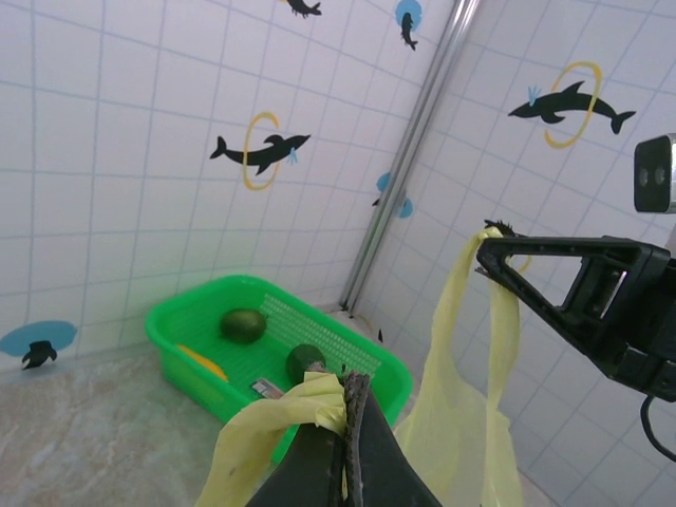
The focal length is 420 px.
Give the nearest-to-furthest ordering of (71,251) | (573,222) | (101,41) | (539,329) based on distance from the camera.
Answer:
(101,41) < (71,251) < (573,222) < (539,329)

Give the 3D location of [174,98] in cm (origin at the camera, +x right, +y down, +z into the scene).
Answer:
(-21.1, -20.4, 53.6)

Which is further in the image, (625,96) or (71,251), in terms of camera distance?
(625,96)

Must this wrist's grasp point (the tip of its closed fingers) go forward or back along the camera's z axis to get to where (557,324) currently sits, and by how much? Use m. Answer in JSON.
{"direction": "forward", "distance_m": 0.133}

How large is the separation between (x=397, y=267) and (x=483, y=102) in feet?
1.250

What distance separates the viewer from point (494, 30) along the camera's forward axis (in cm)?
75.1

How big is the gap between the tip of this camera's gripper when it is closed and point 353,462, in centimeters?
3.6

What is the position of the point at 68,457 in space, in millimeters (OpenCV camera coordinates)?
(-312, 235, 475)

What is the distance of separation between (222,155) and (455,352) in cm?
58.9

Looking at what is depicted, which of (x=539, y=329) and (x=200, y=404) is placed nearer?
(x=200, y=404)

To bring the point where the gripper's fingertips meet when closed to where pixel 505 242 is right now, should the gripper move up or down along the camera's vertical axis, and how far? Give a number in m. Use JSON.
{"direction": "up", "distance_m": 0.040}

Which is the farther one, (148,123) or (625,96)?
(625,96)

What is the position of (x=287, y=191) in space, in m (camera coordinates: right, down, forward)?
(-0.088, -0.114, 0.743)

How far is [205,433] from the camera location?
1.838 feet

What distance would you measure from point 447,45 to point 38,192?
72.1 centimetres

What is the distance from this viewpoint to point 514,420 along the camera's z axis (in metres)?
0.770

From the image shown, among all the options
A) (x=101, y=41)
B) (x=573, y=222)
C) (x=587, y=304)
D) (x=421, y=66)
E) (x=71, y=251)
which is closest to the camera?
(x=587, y=304)

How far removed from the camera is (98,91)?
476 mm

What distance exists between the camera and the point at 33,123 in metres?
0.450

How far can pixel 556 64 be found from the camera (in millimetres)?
685

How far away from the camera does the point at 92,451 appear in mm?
490

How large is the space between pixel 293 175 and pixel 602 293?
0.580 m

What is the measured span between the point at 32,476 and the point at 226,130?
1.586 feet

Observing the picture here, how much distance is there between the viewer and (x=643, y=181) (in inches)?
9.18

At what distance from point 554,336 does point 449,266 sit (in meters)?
0.232

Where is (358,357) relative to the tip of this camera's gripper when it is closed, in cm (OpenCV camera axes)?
(3.6, 14.1, 61.1)

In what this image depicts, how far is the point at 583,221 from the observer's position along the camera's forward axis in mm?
674
